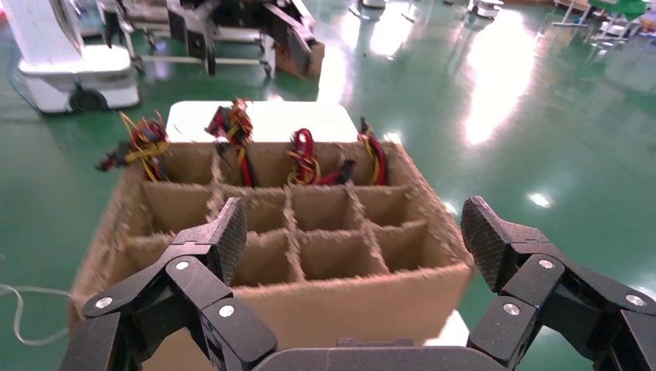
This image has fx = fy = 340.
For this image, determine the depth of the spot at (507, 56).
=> 481.1 centimetres.
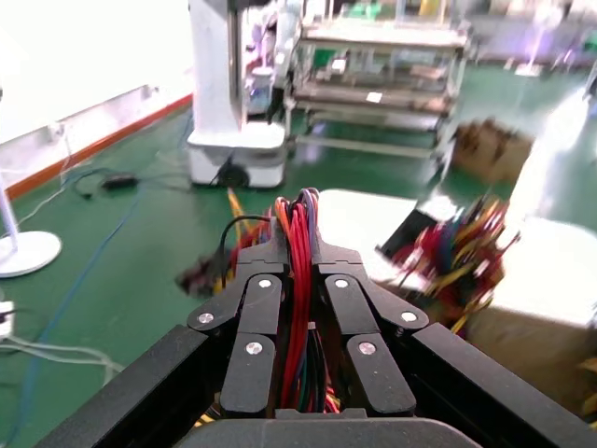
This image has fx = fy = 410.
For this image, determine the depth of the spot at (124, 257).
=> 204.9 centimetres.
